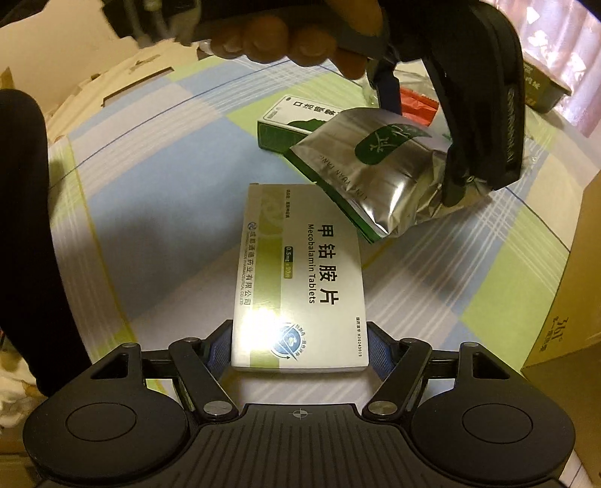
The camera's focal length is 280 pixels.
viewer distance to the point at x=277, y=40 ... 3.4 inches
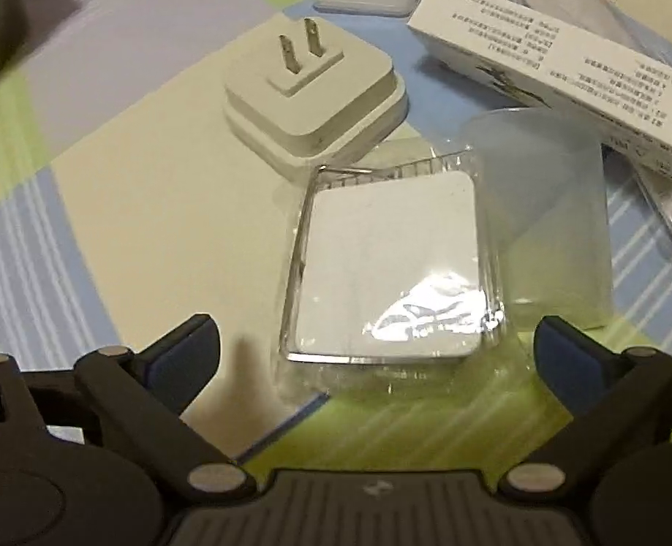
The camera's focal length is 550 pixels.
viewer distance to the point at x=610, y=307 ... 6.9 inches
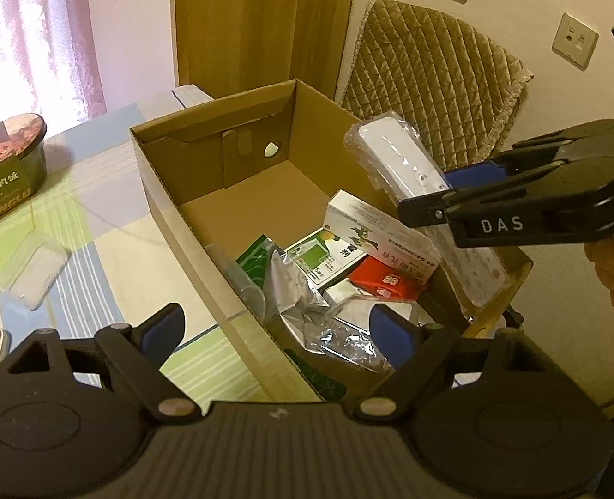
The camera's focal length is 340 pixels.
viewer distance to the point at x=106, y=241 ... 13.9 inches
